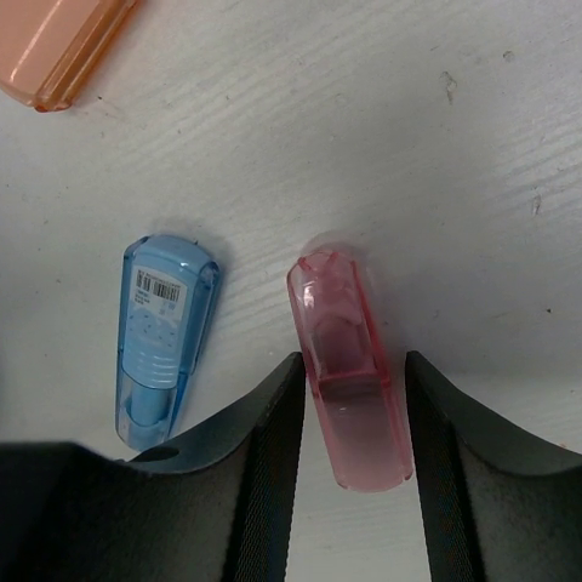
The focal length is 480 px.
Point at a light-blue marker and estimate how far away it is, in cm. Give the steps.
Pixel: (159, 334)
Opposite edges: (118, 340), (201, 346)
Span in the image = sqrt((201 - 118)^2 + (346 - 340)^2) = 83 px
Real span ≈ 2.6 cm
Depth = focal length * real span / span in the image = 480 * 2.6 / 83 = 15.0 cm
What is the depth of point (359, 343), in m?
0.139
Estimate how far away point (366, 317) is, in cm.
13.9
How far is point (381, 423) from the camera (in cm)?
15.0
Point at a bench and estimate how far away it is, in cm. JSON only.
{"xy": [570, 181], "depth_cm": 12.0}
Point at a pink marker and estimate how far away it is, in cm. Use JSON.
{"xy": [348, 364], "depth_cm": 14.2}
